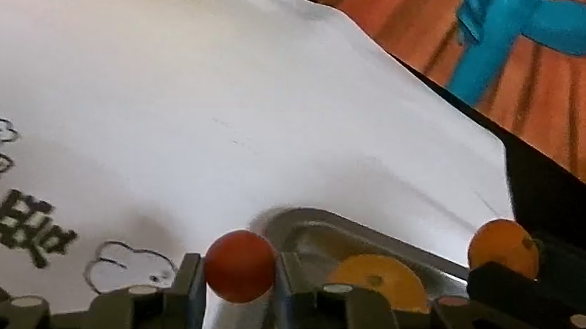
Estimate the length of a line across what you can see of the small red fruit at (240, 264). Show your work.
Real size ≈ 2.3 cm
Edges: (240, 230), (240, 304)
Apparent size = 304 - 230 = 74 px
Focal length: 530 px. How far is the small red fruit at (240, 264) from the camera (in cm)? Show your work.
Depth = focal length · real size / apparent size = 530 · 2.3 / 74 = 16.5 cm
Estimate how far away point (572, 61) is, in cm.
71.4
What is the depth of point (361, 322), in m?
0.09
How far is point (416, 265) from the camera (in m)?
0.28
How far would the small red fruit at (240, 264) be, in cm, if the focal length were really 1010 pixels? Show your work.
Depth = focal length · real size / apparent size = 1010 · 2.3 / 74 = 31.4 cm
